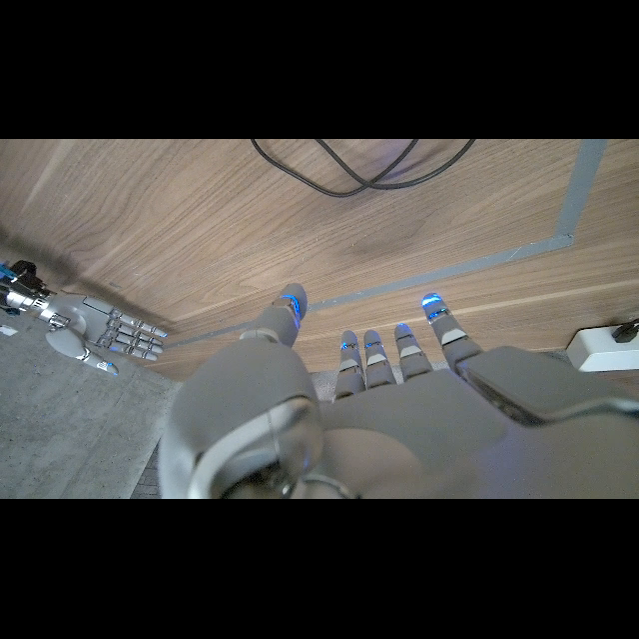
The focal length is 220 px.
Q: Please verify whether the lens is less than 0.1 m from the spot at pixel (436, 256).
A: no
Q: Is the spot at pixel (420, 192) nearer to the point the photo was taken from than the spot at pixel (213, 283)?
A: yes
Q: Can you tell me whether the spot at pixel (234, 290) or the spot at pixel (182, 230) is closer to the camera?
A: spot at pixel (182, 230)
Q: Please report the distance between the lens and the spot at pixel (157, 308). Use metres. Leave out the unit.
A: 0.540
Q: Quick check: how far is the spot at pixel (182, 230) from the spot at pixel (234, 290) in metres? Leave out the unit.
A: 0.127
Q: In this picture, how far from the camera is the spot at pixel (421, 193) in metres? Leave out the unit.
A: 0.252
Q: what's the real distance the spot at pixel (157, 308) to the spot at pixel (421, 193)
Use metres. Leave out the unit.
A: 0.597
